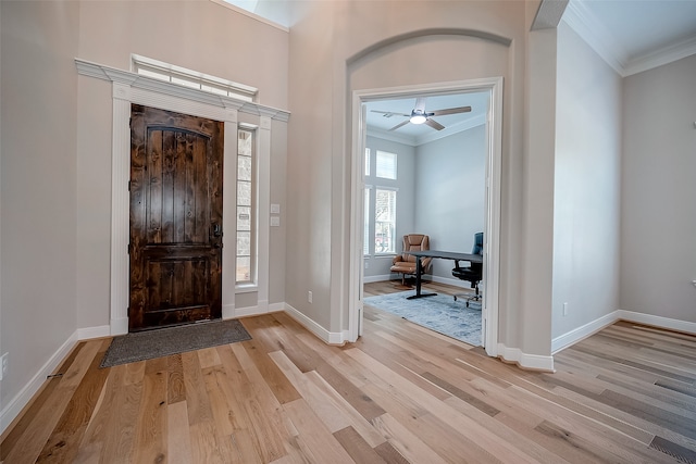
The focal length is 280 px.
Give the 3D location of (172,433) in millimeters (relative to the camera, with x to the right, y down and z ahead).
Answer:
(-975, 1117, 1561)

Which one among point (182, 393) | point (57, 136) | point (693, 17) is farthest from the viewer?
point (693, 17)

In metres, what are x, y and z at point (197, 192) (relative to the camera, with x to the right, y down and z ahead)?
(-1.78, -0.46, 3.33)

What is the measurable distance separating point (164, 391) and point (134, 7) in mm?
3814

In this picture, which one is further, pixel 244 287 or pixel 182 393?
pixel 244 287

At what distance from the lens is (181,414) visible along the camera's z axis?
5.64 ft

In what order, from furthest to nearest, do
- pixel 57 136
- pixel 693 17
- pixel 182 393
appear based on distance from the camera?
pixel 693 17 → pixel 57 136 → pixel 182 393

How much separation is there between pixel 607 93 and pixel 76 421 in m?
5.84

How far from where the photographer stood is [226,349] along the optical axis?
8.73ft

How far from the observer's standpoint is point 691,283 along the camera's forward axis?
3318 millimetres

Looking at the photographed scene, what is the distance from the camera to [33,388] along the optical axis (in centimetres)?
187

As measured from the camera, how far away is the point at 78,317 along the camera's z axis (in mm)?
2766

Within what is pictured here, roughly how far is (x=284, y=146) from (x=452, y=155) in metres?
4.00

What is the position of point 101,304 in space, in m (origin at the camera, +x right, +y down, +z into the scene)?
(-2.51, 0.74, 2.86)

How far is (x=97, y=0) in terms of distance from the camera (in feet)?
9.32

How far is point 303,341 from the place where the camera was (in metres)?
2.86

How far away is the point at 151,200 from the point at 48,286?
1186 millimetres

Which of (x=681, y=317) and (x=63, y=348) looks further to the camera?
(x=681, y=317)

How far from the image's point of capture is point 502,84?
2494 mm

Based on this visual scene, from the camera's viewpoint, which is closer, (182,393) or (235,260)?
(182,393)

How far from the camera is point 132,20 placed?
3006 millimetres

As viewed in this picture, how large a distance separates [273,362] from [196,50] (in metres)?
3.62

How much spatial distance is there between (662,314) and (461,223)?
124 inches
